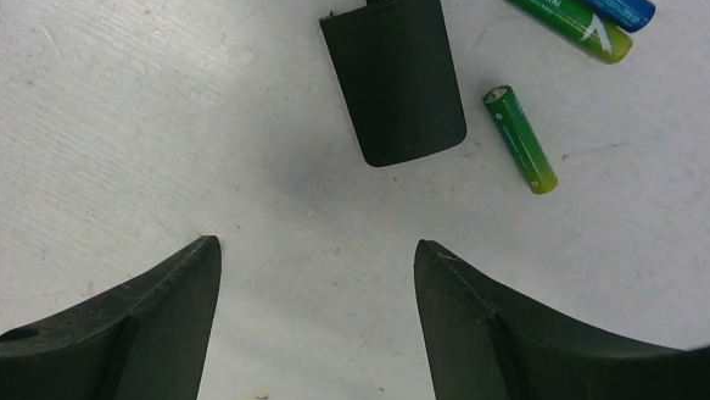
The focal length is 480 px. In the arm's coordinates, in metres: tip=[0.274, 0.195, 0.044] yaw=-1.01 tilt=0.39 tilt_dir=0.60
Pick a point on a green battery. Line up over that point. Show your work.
Green battery: at (519, 139)
Where the gripper would land: (319, 187)
Offset right in the image ≈ 0.070 m
Offset up in the image ≈ 0.025 m
Image right, in the arm's axes = (cos(yaw), sin(yaw)) = (cos(-1.01), sin(-1.01)) = (0.532, -0.847)
Image up, in the arm's axes = (-sin(yaw), cos(yaw)) = (0.847, 0.532)
Move = offset right × image right + offset up × image up = 0.070 × (0.532, -0.847) + 0.025 × (0.847, 0.532) = (0.058, -0.046) m
New position = tip + move = (0.274, 0.195) + (0.058, -0.046) = (0.332, 0.149) m
Distance to move = √(0.058² + (-0.046)²) = 0.074 m
Already lined up (within 0.02 m)? 0.074 ≥ 0.02, so no
